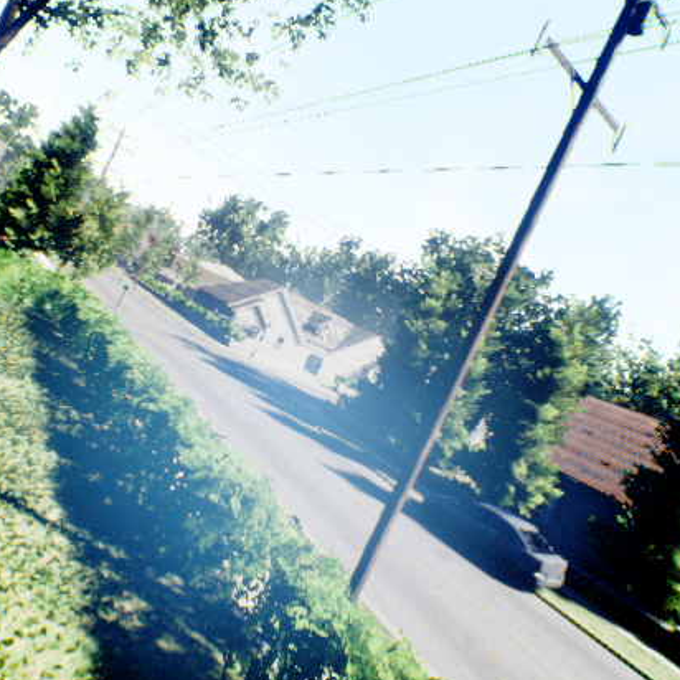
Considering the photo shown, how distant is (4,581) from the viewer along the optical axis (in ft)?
19.9

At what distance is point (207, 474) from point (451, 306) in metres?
24.6

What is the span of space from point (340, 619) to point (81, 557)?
408 centimetres

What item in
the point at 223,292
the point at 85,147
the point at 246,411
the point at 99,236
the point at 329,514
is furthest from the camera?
the point at 223,292

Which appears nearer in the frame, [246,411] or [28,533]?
[28,533]

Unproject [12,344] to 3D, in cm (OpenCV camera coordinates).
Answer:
(-1018, 14, 1558)

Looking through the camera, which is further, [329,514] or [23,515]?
[329,514]

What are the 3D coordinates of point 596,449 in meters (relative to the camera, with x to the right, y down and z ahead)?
(12.04, 5.21, 26.22)

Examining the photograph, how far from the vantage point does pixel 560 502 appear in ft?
81.4

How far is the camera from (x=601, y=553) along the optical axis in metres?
19.1

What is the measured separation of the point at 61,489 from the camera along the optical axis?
8699 millimetres

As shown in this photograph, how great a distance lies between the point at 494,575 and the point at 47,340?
54.9ft

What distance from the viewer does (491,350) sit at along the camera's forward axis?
90.2ft

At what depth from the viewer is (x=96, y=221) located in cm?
2493

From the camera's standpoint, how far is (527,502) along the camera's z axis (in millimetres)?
23412

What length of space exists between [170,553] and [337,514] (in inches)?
305

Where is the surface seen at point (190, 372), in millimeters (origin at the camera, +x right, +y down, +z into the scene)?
(-7467, 1613, 25671)

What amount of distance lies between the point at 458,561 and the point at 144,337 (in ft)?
68.2

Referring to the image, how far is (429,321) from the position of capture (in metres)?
30.6

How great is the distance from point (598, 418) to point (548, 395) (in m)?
6.69

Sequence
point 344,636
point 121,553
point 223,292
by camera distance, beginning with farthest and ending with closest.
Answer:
point 223,292, point 121,553, point 344,636

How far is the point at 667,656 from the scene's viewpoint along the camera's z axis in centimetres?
1681

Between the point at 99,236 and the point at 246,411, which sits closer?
the point at 246,411
